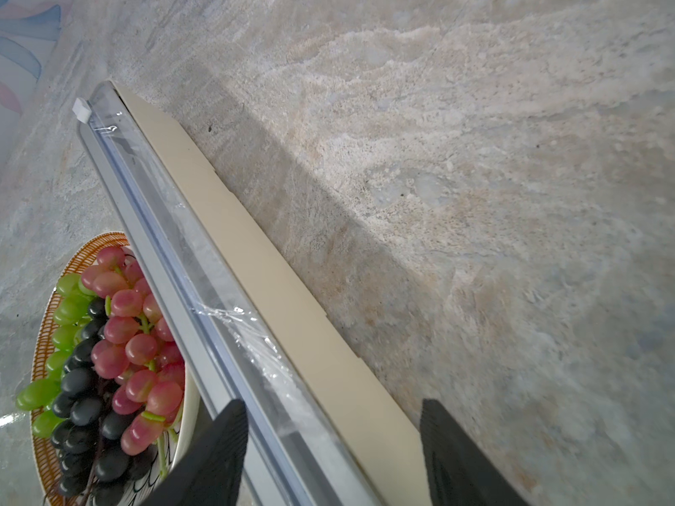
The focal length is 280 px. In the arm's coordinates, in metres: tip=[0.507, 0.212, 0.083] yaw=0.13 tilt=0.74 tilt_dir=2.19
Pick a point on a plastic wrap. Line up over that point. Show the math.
Plastic wrap: at (298, 448)
Spot straight below the gripper: (390, 372)
Error right in the picture ≈ -0.018 m
Error up in the picture ≈ -0.014 m
Picture right, in the arm's axes = (cos(yaw), sin(yaw)) = (cos(0.13), sin(0.13)) = (0.992, 0.130)
Picture up, in the arm's axes = (-sin(yaw), cos(yaw)) = (-0.130, 0.992)
Move = error right × picture right + error up × picture up = -0.018 × (0.992, 0.130) + (-0.014) × (-0.130, 0.992) = (-0.016, -0.016) m
Goal = tip + move = (0.507, 0.212) + (-0.016, -0.016) = (0.491, 0.196) m
Length of the move = √((-0.016)² + (-0.016)²) = 0.023 m
Lined up already (within 0.02 m)? 0.023 ≥ 0.02, so no
